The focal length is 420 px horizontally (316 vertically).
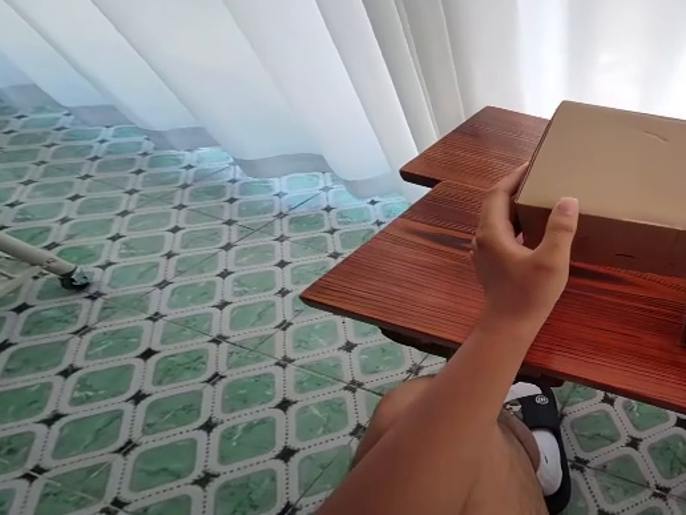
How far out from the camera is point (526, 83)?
2.122 ft

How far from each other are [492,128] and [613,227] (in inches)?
14.33

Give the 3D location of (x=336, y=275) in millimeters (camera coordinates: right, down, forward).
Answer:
(-7, 24, 493)

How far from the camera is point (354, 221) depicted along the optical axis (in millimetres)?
1275

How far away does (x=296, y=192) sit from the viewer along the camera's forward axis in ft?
4.604

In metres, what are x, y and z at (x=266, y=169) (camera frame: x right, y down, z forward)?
(-0.169, -0.292, 1.338)

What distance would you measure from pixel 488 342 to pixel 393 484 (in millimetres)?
118

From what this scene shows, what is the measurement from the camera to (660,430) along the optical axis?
637mm

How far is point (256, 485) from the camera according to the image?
0.880 meters

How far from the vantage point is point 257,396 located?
1.005 metres

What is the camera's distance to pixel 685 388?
282 millimetres

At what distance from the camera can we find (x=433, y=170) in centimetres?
59.8

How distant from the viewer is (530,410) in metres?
0.686

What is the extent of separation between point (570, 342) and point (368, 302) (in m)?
0.197

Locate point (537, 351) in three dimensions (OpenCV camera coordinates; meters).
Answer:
(0.151, 0.115, 0.365)
